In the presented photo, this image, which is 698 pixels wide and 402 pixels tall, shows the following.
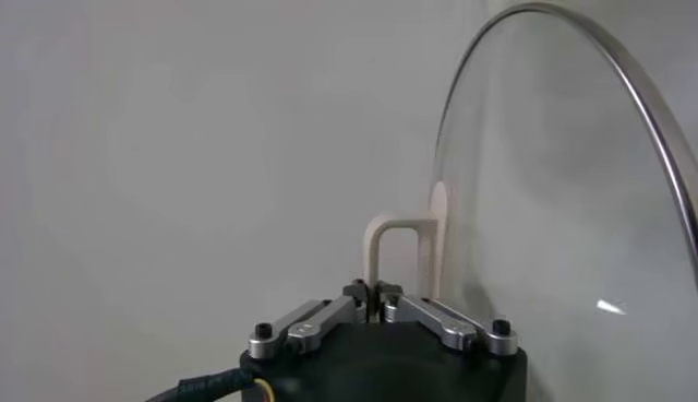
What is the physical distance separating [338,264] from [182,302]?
0.960 ft

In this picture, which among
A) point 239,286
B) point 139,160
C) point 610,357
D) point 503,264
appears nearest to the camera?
point 610,357

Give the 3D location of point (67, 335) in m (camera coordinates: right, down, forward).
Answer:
(-0.530, 0.243, 0.658)

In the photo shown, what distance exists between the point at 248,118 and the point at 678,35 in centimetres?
50.5

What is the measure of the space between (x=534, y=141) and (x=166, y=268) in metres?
0.606

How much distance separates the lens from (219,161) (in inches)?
22.92

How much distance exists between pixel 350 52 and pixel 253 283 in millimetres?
418

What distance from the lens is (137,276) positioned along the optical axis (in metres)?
0.635

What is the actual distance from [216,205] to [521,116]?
0.475 m

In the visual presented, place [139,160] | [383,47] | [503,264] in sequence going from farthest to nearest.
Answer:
1. [139,160]
2. [383,47]
3. [503,264]

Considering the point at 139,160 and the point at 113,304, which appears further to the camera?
the point at 113,304

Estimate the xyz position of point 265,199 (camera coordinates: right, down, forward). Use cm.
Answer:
(-14.5, -0.8, 59.8)

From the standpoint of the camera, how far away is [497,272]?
0.457 metres

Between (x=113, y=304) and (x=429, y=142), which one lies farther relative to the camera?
(x=113, y=304)

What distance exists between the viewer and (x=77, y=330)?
2.157 ft

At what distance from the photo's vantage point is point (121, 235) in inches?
24.18

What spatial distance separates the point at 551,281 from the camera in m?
0.333

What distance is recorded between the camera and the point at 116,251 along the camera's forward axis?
0.622 metres

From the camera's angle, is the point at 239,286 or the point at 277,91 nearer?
the point at 277,91

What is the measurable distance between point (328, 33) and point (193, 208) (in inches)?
14.01

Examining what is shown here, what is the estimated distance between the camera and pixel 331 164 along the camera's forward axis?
0.580 metres

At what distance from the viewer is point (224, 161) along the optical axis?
0.582m

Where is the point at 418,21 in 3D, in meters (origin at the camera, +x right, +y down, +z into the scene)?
(0.096, -0.267, 0.521)
